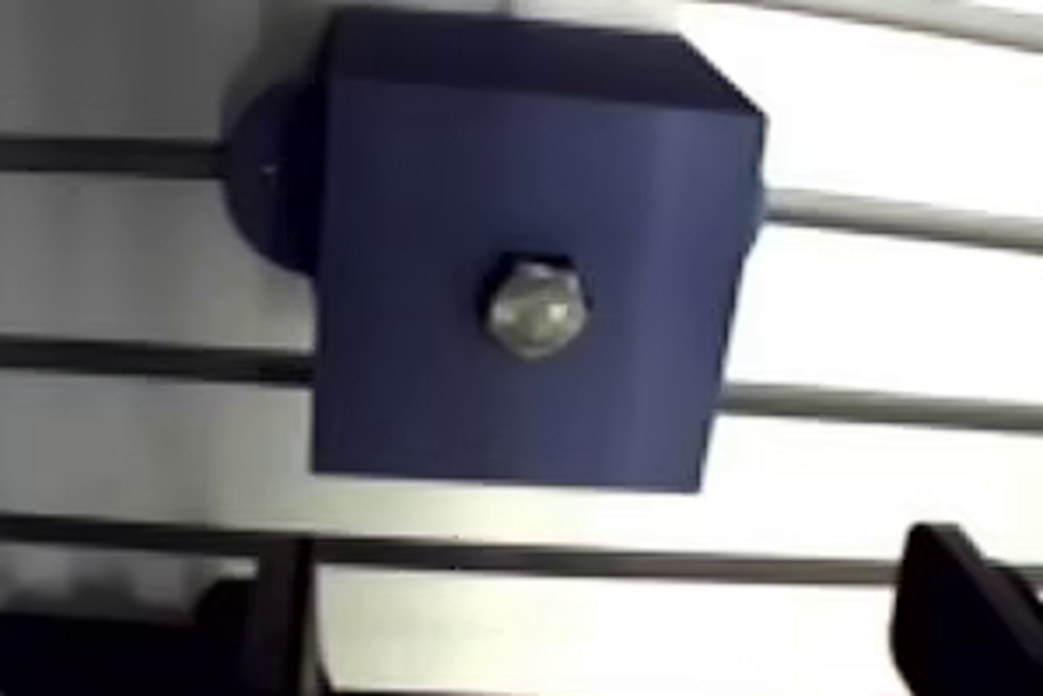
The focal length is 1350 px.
Q: What's the bolt at pixel (537, 306)'s width (mm)? Number only.
A: 18
Q: Quick one: depth of the dark blue block at pixel (530, 138) (mm)? Number only.
A: 218
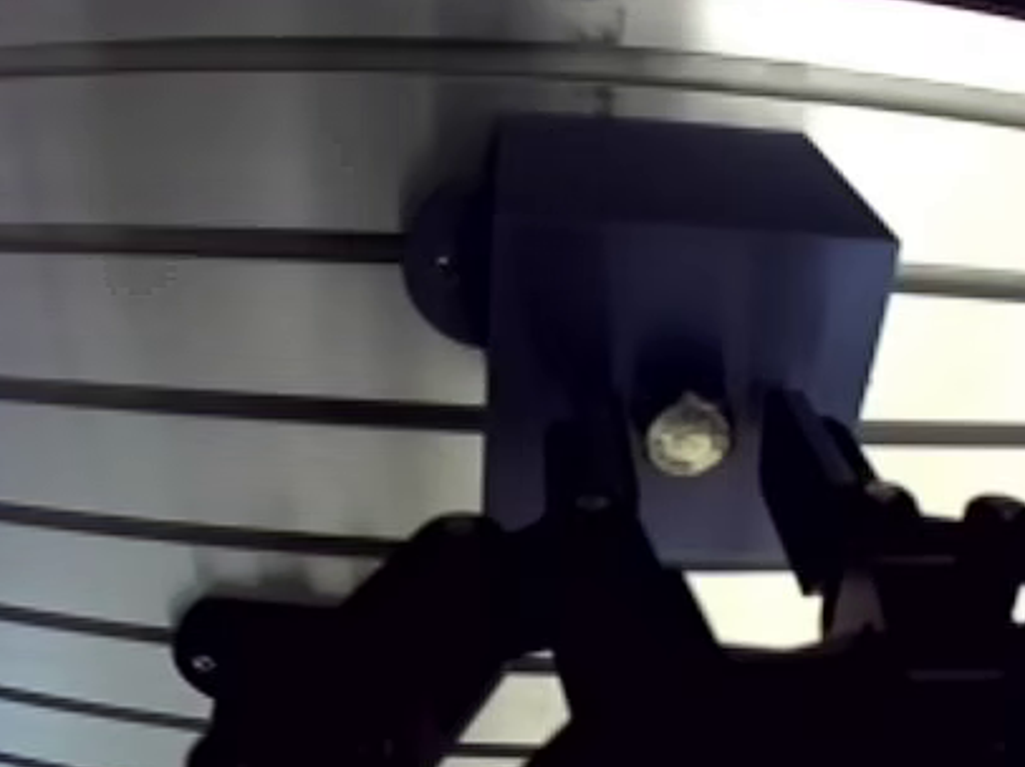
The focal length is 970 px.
Q: Quick one: depth of the bolt at pixel (687, 440) (mm)? Number only.
A: 174
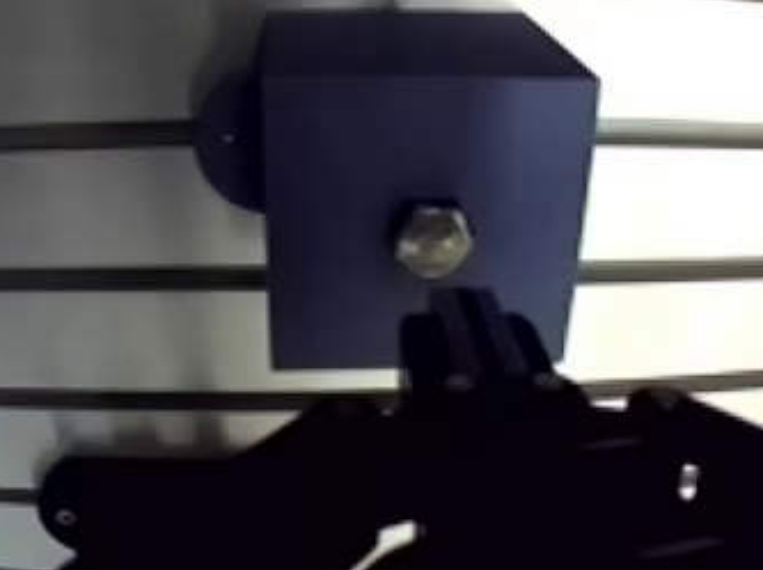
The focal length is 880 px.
Q: Quick one: depth of the bolt at pixel (431, 246) (mm)? Number only.
A: 193
